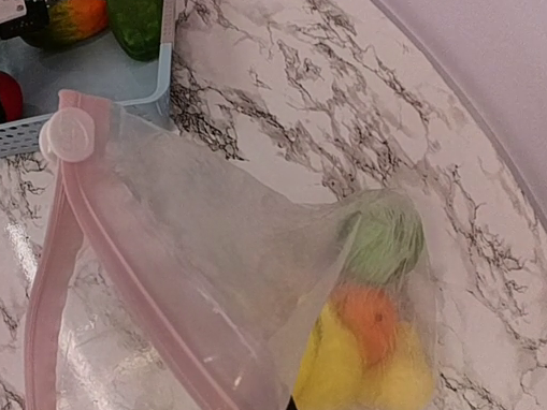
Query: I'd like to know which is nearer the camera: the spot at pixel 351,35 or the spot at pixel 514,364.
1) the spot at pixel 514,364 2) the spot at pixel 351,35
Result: 1
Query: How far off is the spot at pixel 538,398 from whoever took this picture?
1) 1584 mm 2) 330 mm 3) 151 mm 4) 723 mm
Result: 2
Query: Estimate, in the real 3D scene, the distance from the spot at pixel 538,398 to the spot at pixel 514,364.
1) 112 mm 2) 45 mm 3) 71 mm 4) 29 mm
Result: 3
